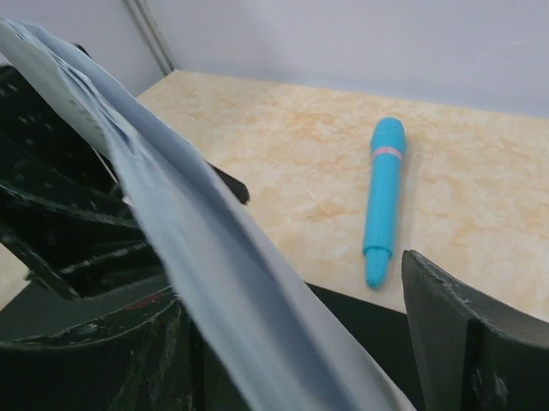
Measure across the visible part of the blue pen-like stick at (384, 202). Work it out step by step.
Physical size ≈ 3.1 cm
Opposite edges: (368, 201), (396, 204)
Size in pixels = √((396 − 368)² + (204 − 201)²) = 28 px
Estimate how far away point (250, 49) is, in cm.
69.8
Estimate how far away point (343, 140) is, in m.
0.54
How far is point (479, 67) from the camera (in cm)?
50.2
